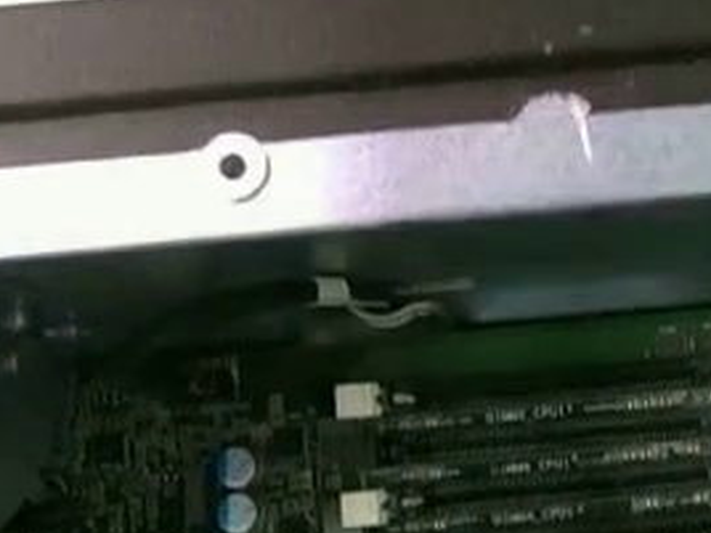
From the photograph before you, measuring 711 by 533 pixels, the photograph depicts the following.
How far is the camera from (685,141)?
73 mm

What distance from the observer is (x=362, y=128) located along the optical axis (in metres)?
0.076

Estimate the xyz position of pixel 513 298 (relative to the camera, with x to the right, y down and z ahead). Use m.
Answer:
(0.032, 0.006, 0.210)

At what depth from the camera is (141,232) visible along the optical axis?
77 millimetres

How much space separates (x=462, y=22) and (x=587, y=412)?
0.154m

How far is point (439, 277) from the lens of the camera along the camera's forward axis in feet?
0.609

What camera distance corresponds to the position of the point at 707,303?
0.212 m

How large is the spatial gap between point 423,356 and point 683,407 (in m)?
0.056

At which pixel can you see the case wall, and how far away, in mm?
(436, 152), 75 mm

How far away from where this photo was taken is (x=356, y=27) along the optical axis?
76mm

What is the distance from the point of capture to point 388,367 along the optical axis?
8.82 inches

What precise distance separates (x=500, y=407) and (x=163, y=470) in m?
0.072

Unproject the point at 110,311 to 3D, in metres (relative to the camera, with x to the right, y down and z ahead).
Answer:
(-0.038, 0.007, 0.169)

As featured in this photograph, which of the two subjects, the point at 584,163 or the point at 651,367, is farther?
the point at 651,367

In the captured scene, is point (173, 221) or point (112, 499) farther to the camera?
point (112, 499)

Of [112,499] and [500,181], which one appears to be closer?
[500,181]

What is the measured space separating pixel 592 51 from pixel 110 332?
12.6 cm

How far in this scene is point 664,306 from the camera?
0.702 ft
